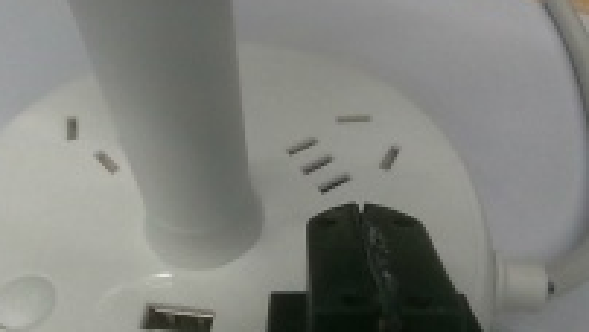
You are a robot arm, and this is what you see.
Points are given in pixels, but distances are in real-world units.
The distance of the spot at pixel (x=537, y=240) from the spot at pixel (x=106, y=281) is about 0.11 meters.
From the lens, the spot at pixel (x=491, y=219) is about 0.17 meters away.
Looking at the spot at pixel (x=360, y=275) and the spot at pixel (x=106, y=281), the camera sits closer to the spot at pixel (x=360, y=275).
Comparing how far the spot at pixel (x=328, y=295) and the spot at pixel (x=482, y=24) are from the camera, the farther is the spot at pixel (x=482, y=24).
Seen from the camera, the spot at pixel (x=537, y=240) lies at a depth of 0.16 meters.
